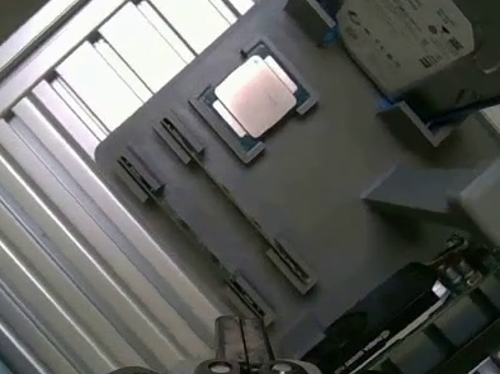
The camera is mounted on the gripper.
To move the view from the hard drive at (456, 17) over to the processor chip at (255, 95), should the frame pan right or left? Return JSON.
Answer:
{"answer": "left"}
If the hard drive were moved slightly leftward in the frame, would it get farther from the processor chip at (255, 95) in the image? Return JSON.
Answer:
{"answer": "no"}
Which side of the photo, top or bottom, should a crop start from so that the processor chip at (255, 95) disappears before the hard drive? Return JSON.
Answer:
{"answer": "bottom"}
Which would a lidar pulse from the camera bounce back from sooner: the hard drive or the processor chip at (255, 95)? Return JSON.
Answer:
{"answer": "the hard drive"}
